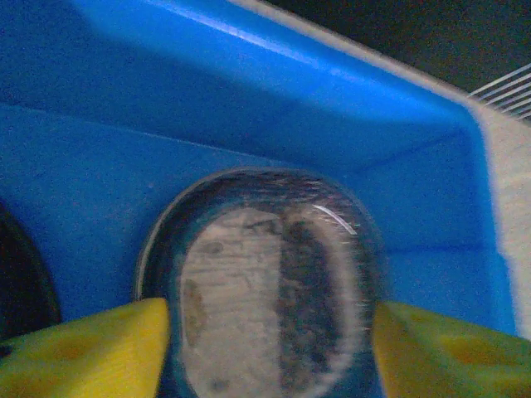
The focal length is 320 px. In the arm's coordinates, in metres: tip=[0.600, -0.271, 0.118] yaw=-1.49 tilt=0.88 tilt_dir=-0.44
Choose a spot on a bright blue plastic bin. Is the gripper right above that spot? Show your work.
Bright blue plastic bin: at (133, 99)
Spot straight below the gripper: (187, 302)
Error right in the image ≈ -0.039 m
Error up in the image ≈ 0.086 m
Image right, in the arm's axes = (cos(yaw), sin(yaw)) = (cos(-1.49), sin(-1.49)) = (0.081, -0.997)
Image up, in the arm's axes = (-sin(yaw), cos(yaw)) = (0.997, 0.081)
Move = error right · image right + error up · image up = -0.039 · (0.081, -0.997) + 0.086 · (0.997, 0.081) = (0.083, 0.046) m
Goal = tip + move = (0.600, -0.271) + (0.083, 0.046) = (0.683, -0.225) m
Length of the move = √(0.083² + 0.046²) = 0.095 m
Lined up (within 0.02 m)? 0.095 ≥ 0.02, so no
